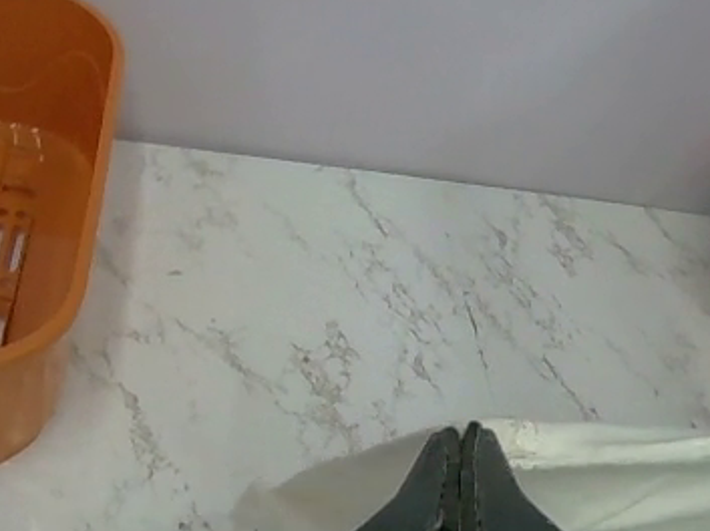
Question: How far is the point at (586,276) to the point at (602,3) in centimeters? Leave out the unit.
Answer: 30.3

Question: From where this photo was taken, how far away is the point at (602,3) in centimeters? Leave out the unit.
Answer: 80.1

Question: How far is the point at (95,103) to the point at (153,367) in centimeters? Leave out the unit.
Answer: 23.7

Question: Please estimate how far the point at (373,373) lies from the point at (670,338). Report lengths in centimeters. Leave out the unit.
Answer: 38.2

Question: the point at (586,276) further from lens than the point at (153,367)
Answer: yep

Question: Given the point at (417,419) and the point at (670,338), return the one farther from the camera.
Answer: point at (670,338)

